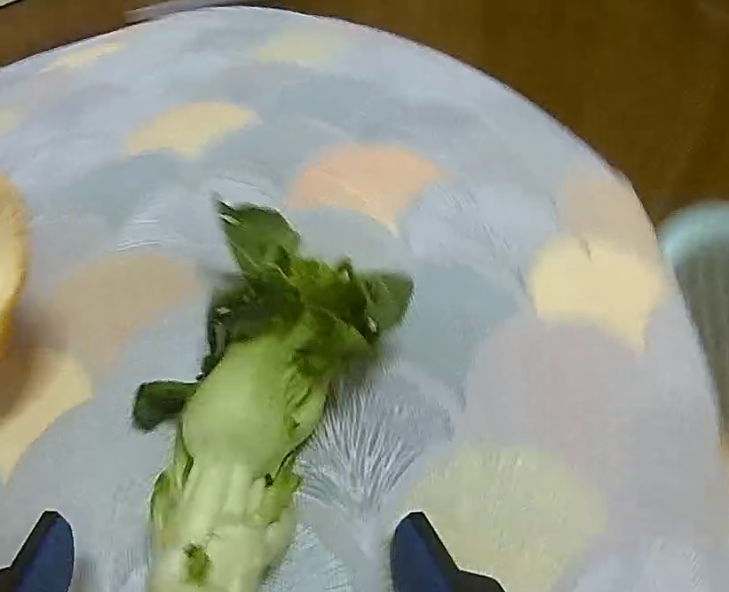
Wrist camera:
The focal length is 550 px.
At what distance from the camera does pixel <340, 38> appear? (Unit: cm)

Approx. 29.8 cm

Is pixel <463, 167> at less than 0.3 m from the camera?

Yep

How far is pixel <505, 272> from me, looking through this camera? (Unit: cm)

Approx. 17.6 cm

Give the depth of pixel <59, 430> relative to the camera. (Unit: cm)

Approx. 13.7 cm

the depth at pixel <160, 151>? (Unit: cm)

Approx. 22.8 cm

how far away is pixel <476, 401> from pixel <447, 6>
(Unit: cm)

Approx. 37.5 cm

